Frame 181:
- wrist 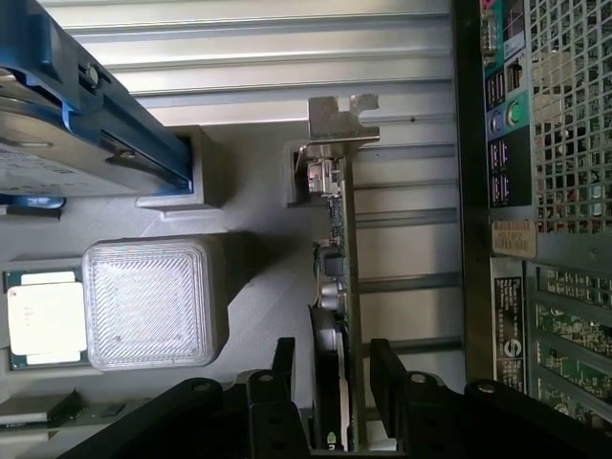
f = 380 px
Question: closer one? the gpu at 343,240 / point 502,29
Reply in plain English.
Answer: Should be the gpu at 343,240.

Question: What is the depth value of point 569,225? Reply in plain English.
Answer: Depth: 0.150 m.

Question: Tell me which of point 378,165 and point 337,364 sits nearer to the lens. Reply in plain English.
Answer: That would be point 337,364.

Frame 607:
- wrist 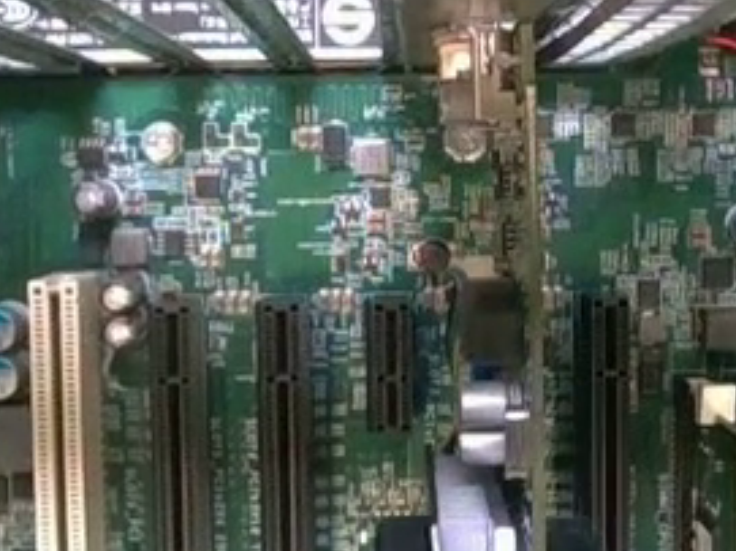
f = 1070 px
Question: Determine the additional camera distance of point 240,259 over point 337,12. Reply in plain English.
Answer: 0.067 m farther.

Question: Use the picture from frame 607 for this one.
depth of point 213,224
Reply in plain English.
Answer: It's 0.208 m away.

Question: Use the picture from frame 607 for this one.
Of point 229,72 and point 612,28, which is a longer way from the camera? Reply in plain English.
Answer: Point 229,72 is further.

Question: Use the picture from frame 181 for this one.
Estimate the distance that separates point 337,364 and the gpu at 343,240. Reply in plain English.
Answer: Roughly 0.048 m in a straight line.

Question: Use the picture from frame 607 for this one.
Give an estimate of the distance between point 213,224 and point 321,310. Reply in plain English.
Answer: The distance is about 0.027 m.

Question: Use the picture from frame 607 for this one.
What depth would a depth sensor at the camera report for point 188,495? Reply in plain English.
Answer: I'd say 0.209 m.

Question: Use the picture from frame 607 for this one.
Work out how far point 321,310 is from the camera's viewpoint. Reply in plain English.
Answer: Close to 0.209 m.

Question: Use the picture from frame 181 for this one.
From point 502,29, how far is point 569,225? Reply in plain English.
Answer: They're about 0.108 m apart.

